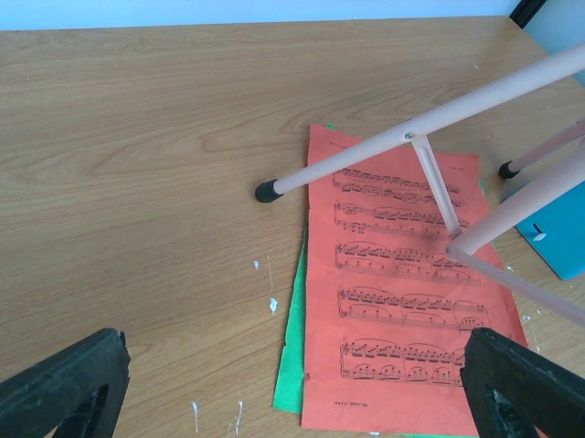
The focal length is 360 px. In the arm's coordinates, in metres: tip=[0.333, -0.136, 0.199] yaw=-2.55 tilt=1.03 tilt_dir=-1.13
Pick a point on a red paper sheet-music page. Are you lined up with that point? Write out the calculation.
Red paper sheet-music page: pixel (395, 309)
Where the gripper would land if lowered vertically: (228, 412)
Gap right in the picture ≈ 0.139 m
Gap up in the picture ≈ 0.085 m
Picture right, in the arm's axes = (cos(yaw), sin(yaw)) = (cos(-2.55), sin(-2.55)) = (-0.830, -0.558)
Picture up, in the arm's axes = (-sin(yaw), cos(yaw)) = (0.558, -0.830)
Move = gap right * picture right + gap up * picture up = 0.139 * (-0.830, -0.558) + 0.085 * (0.558, -0.830) = (-0.068, -0.148) m
Goal = tip + move = (0.333, -0.136) + (-0.068, -0.148) = (0.265, -0.284) m
Length of the move = sqrt((-0.068)^2 + (-0.148)^2) = 0.163 m
Lined up (within 0.02 m)? 0.163 >= 0.02, so no
